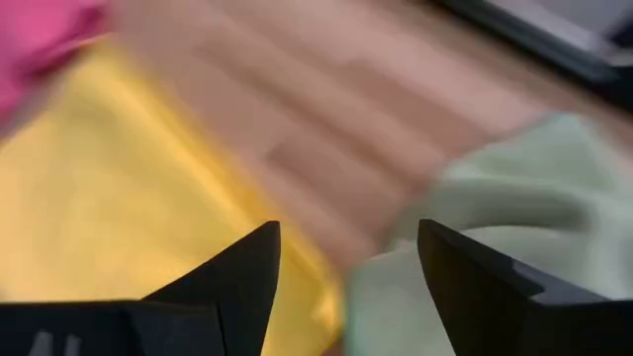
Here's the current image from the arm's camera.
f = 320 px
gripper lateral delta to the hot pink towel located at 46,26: left: 25 centimetres
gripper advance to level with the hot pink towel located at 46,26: 21 centimetres
